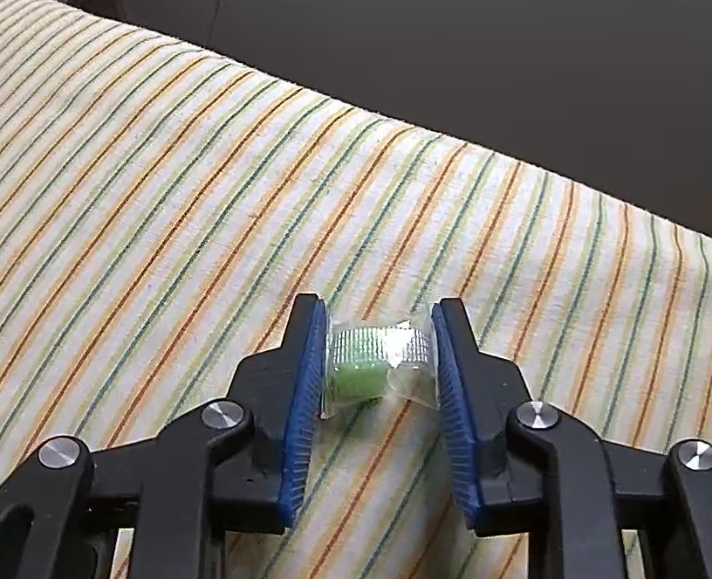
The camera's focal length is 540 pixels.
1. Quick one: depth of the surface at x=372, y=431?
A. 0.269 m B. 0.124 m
B
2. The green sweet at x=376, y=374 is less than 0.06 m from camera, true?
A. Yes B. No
B
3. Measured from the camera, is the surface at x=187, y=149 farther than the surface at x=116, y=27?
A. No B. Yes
A
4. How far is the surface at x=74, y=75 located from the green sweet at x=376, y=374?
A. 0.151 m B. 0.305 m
A
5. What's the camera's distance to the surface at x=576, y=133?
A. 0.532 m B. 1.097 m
A
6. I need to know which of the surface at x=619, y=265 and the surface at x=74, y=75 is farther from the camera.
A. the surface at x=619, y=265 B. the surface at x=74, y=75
B
